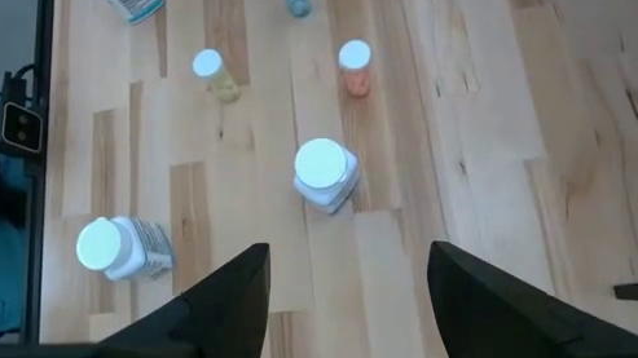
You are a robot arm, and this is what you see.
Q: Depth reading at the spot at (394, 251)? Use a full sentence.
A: The spot at (394, 251) sits 0.369 m from the camera.
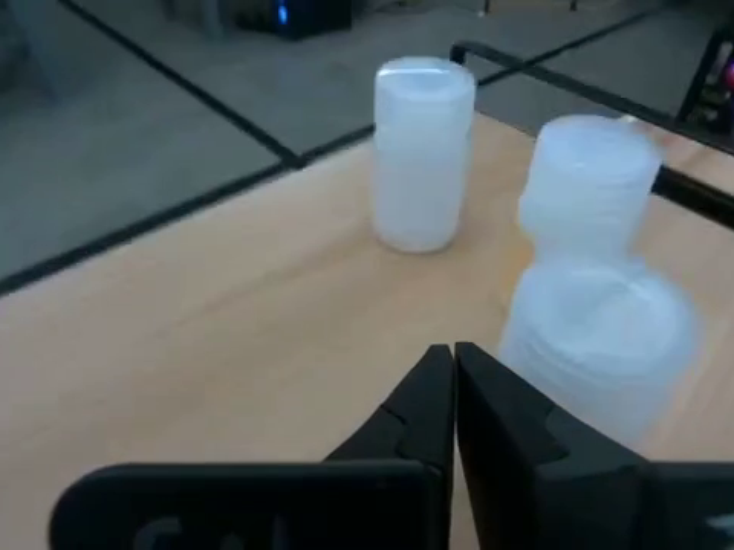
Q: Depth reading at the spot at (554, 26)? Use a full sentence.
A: The spot at (554, 26) sits 3.013 m from the camera.
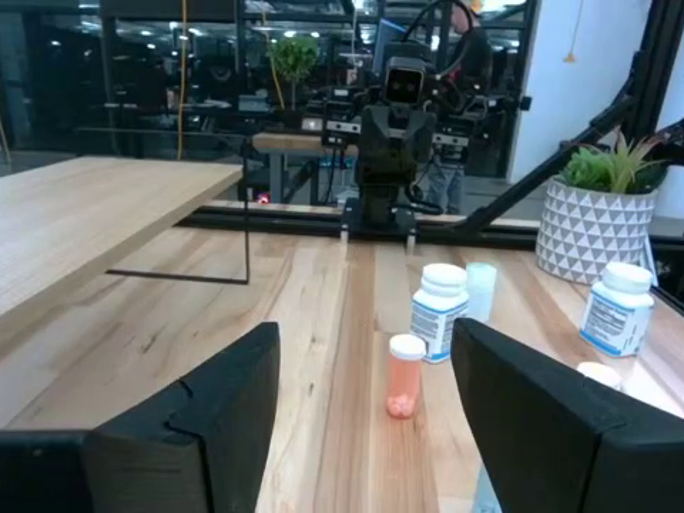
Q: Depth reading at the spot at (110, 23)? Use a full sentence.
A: The spot at (110, 23) sits 3.133 m from the camera.
